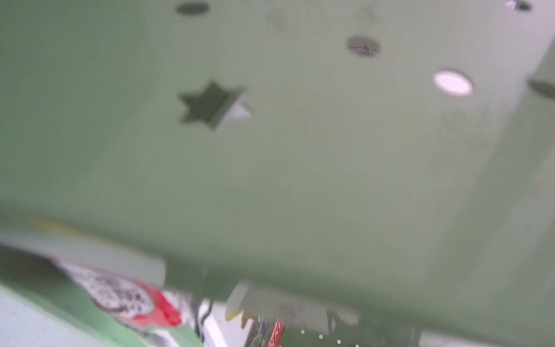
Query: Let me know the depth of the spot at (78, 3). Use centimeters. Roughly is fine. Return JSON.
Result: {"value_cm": 6}
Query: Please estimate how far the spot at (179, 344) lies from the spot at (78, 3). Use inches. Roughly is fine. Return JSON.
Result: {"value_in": 3}
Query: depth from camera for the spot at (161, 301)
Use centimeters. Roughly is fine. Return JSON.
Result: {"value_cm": 8}
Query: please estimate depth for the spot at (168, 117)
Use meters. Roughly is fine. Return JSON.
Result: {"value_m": 0.04}
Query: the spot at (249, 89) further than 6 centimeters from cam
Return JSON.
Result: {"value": false}
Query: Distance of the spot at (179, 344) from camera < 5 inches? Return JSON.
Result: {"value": true}
